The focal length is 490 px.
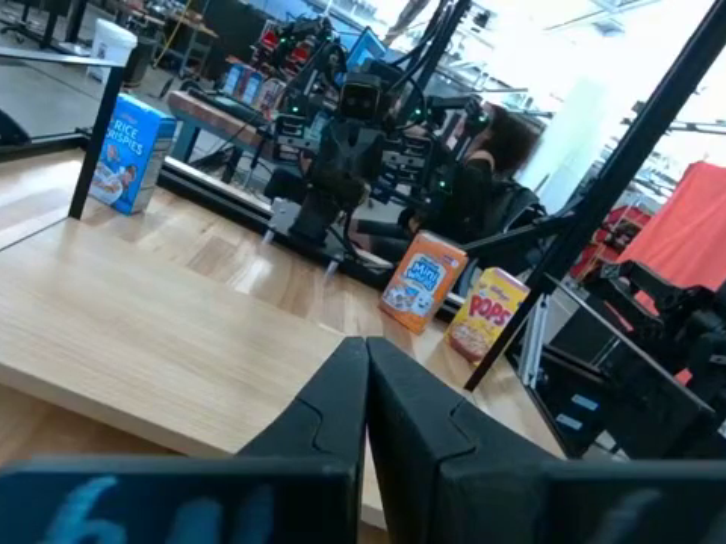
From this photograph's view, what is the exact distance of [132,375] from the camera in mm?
272

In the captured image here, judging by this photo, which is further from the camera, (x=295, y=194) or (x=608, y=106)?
(x=608, y=106)

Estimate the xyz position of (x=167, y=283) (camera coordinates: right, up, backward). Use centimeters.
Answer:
(-15.9, -0.9, -38.5)

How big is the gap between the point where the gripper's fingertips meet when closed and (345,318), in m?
0.511

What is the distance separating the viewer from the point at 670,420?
2.652ft

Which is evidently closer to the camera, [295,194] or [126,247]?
[126,247]

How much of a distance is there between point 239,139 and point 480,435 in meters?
1.722

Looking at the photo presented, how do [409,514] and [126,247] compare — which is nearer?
[409,514]

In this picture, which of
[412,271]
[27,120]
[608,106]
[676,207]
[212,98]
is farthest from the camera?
[608,106]

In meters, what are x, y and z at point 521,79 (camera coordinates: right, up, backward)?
(1.485, 1.826, -4.754)

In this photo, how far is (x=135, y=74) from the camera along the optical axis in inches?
199.52

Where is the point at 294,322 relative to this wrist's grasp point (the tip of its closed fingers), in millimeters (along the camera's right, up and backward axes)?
(-64, -26, -330)

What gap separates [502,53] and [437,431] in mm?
5216

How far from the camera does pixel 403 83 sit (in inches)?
26.09

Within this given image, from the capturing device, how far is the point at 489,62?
471.4 centimetres

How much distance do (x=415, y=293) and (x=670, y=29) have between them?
16.817 ft

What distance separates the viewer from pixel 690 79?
2.273 ft

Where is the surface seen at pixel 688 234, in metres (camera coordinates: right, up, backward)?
(2.022, 0.230, -3.191)

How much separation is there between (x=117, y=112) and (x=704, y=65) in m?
0.757

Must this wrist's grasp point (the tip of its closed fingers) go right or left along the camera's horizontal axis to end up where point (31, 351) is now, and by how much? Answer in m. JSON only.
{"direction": "left", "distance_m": 0.181}

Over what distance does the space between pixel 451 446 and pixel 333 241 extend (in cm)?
72.5

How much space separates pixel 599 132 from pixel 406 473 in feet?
17.749

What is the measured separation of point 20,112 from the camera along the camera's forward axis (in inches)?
118.83

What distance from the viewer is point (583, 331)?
91.3 centimetres

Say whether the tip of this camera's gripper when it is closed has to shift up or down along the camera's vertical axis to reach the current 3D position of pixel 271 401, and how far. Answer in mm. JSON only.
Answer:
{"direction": "down", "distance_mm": 65}

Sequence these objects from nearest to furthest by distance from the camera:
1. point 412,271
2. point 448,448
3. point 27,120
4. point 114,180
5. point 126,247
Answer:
1. point 448,448
2. point 126,247
3. point 114,180
4. point 412,271
5. point 27,120

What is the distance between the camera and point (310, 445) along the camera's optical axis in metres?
0.060
